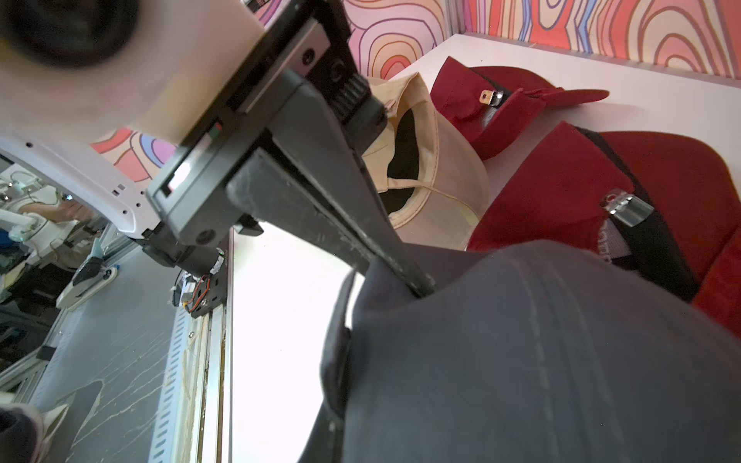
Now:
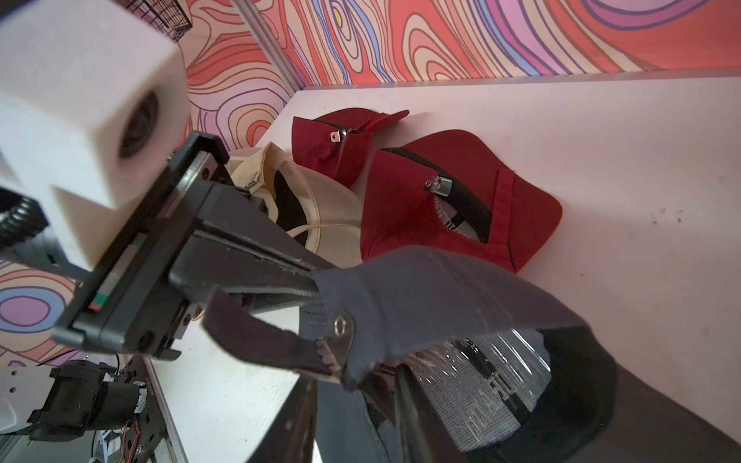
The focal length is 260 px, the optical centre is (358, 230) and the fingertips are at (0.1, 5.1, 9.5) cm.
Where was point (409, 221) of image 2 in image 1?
[548, 236]
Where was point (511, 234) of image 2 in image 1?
[729, 325]
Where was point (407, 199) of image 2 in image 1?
[567, 206]
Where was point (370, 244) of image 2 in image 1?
[486, 238]
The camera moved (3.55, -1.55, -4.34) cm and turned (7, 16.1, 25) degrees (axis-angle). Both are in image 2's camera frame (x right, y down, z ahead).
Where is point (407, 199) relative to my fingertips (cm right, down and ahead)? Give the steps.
Same point in image 1: (567, 206)
Lens distortion: small
Without the rotation = (567, 206) rotated by (-7, -16.1, -25) degrees = (449, 181)
Parallax in x = 449 − 407 = 42 px
Pixels from centre = 449 − 358 = 91 px
Depth = (focal length × move right − pixels from centre × move ahead) / parallax = (260 × 3.55 − 91 × (-4.34)) / 42 = (923 − (-394.94)) / 42 = 1317.94 / 42 = 31.4 cm
Right of the camera ≈ 6.0 cm
Down from the camera ≈ -3.5 cm
From the fingertips = (right, down, depth) − fingertips = (6.0, -3.5, 31.4) − (0.1, 5.1, 9.5) = (5.9, -8.6, 21.9) cm
Is that point where the fingertips would close? no
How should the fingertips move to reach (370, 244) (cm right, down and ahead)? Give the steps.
Same point in image 1: (486, 238)
Lens distortion: small
Without the rotation = (486, 238) rotated by (-7, -16.1, -25) degrees = (405, 232)
Parallax in x = 405 − 370 = 35 px
Pixels from centre = 405 − 358 = 47 px
Depth = (focal length × move right − pixels from centre × move ahead) / parallax = (260 × 3.55 − 47 × (-4.34)) / 35 = (923 − (-203.98)) / 35 = 1126.98 / 35 = 32.2 cm
Right of the camera = (x − centre x) × depth / focal length = (370 − 358) × 32.2 / 260 = 1.5 cm
Down from the camera = (y − centre y) × depth / focal length = (244 − 230) × 32.2 / 260 = 1.7 cm
From the fingertips = (right, down, depth) − fingertips = (1.5, 1.7, 32.2) − (0.1, 5.1, 9.5) = (1.4, -3.4, 22.7) cm
Is that point where the fingertips would close? no
